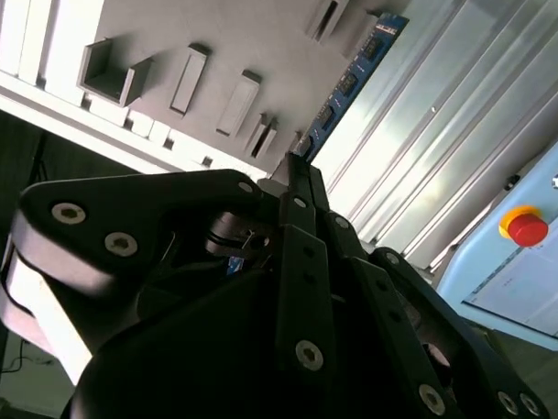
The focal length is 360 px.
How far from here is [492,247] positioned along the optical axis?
351 mm

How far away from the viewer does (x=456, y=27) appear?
0.948 feet

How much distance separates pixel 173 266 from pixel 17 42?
312mm

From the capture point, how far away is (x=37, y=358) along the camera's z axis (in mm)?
1622

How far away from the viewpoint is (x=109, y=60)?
296 millimetres

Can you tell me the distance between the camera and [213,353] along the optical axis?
66mm

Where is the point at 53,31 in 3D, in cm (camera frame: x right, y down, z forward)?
(-18.5, -14.6, 29.0)

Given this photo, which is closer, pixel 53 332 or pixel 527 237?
pixel 53 332

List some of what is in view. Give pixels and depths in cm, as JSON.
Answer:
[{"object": "red stop button", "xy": [527, 228], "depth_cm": 31.7}, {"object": "ram", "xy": [352, 81], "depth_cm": 15.9}]

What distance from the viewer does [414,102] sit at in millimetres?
320

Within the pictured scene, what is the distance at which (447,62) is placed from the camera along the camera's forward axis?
0.994ft

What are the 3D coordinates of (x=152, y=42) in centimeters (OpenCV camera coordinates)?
(-10.2, -13.5, 28.8)

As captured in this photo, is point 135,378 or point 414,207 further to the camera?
point 414,207

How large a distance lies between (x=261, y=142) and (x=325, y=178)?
0.260 feet

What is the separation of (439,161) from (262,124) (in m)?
0.18

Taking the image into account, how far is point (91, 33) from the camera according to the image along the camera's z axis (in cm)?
29.1

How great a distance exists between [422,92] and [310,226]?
0.834 feet

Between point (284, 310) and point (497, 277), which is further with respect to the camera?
point (497, 277)
